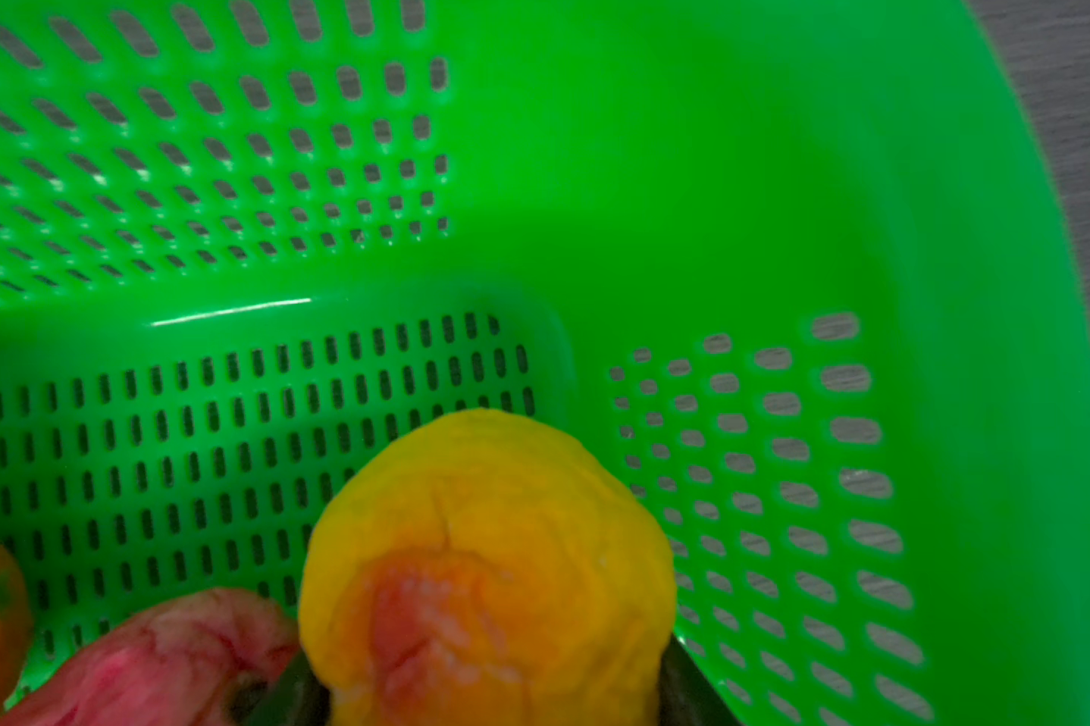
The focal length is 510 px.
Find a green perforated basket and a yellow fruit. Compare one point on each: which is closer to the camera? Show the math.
Green perforated basket: pixel (252, 179), depth ≈ 10.4 cm
Yellow fruit: pixel (489, 592), depth ≈ 7.4 cm
Compare the depths: 7.4 < 10.4
Answer: yellow fruit
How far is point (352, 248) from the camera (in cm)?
13.4
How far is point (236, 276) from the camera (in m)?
0.135
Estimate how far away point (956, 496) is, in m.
0.064
